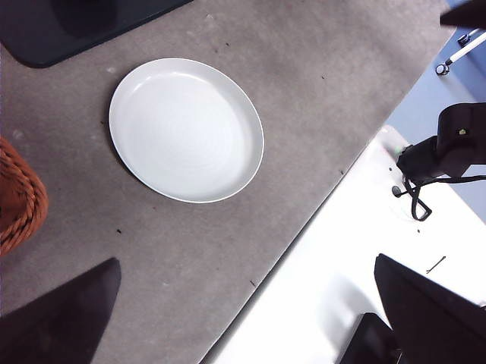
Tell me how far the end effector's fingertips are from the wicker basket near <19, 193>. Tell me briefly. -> Right now, the wicker basket near <19, 193> is 24.3 cm from the gripper tips.
